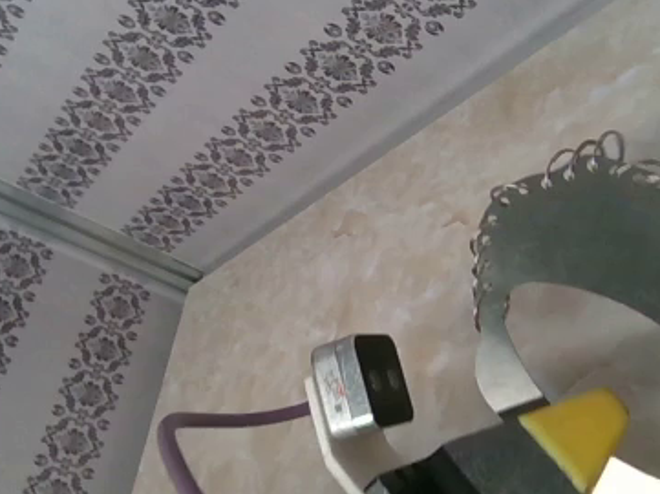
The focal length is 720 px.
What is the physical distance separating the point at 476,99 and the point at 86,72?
37.0 centimetres

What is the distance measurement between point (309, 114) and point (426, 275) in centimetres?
24.1

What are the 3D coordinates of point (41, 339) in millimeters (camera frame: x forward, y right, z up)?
(869, -347, -112)

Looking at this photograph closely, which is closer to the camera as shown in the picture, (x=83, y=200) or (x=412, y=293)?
(x=412, y=293)

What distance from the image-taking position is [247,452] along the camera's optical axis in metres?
0.625

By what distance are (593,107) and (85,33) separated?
44.1 centimetres

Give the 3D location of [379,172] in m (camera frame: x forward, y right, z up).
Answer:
(0.639, 0.044, 0.065)

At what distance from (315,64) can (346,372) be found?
1.272 ft

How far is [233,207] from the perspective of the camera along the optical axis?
0.843 metres

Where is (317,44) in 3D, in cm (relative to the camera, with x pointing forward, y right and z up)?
(61.1, -1.0, 16.8)

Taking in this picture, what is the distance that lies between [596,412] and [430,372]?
0.650 feet

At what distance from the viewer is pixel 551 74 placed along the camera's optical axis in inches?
19.32

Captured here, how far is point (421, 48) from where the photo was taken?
1.943ft

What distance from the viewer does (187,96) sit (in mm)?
693

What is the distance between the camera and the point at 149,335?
95.0 cm

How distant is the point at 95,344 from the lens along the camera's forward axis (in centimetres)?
90.5

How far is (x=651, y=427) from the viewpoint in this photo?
31.4 cm

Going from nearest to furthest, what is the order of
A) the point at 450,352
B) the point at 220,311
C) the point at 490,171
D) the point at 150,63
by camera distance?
the point at 450,352 → the point at 490,171 → the point at 150,63 → the point at 220,311

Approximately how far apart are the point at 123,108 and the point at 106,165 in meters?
0.109

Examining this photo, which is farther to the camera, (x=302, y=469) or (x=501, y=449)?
(x=302, y=469)

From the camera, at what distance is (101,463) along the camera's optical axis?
854 millimetres

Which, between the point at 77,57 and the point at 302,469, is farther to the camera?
the point at 77,57

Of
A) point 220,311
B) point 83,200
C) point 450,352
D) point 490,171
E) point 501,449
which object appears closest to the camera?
point 501,449
